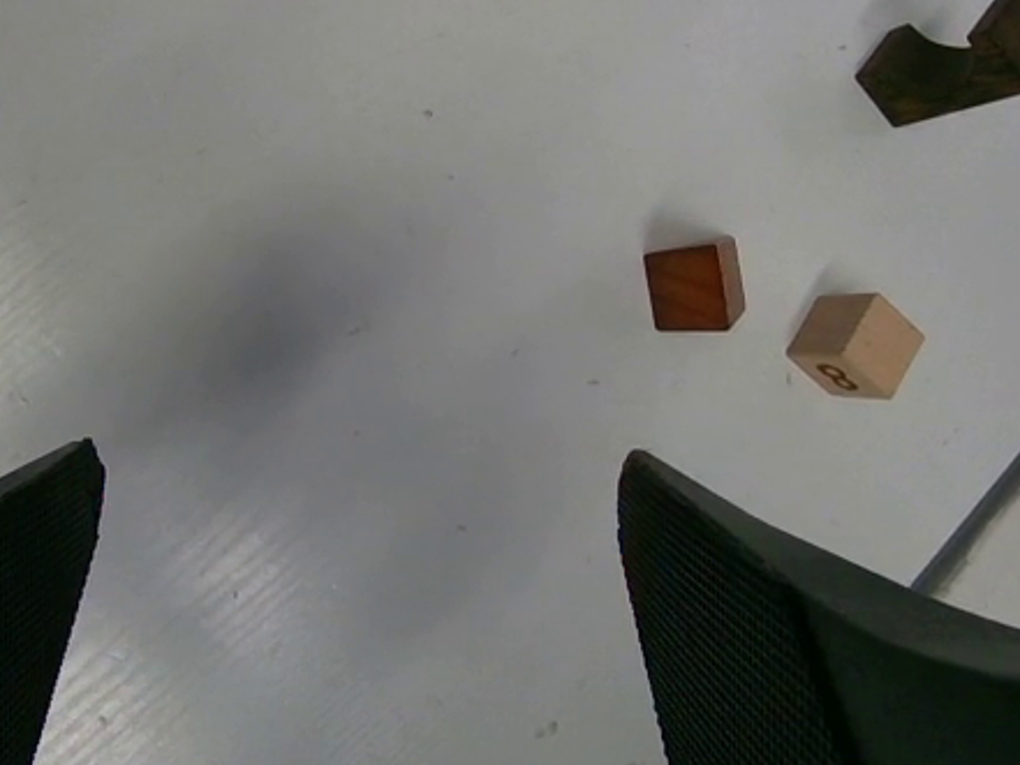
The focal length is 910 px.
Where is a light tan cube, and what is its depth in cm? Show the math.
Pixel: (852, 345)
Endpoints: (808, 317), (904, 372)
Size in pixels = √((904 − 808)² + (372 − 317)²) = 111 px
Actual size ≈ 4.0 cm
Depth = focal length × actual size ÷ size in pixels = 910 × 4.0 ÷ 111 = 32.8 cm
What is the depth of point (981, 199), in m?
0.389
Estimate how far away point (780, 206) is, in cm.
35.5
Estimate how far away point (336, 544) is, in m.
0.299
